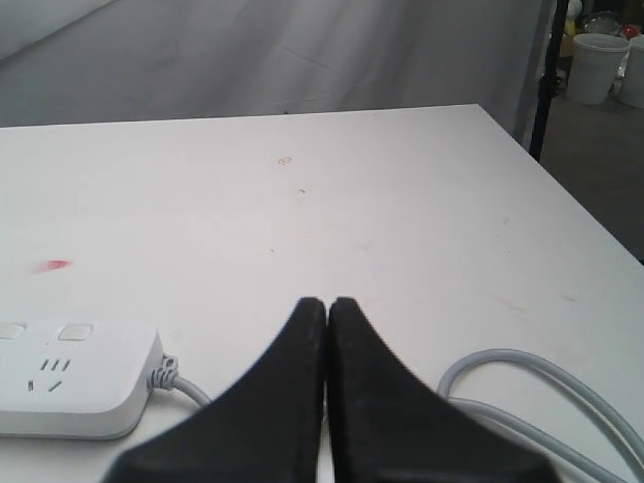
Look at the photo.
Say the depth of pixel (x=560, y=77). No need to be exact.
2.75 m.
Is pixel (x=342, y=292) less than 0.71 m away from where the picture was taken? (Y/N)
Y.
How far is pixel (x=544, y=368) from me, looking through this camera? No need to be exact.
0.33 m.
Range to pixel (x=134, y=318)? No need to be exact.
0.38 m.
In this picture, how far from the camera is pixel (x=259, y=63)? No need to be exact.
0.91 m.
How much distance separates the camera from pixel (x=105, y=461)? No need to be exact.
0.29 m.
